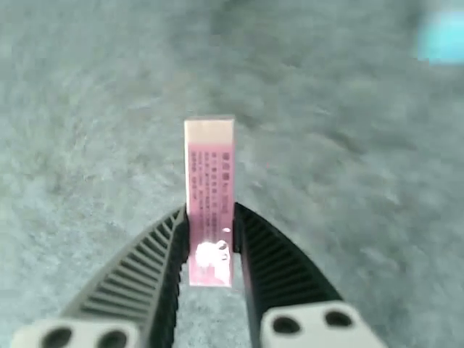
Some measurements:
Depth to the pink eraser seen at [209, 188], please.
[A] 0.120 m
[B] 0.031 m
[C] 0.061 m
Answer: [A] 0.120 m
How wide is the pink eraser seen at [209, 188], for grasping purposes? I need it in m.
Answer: 0.018 m
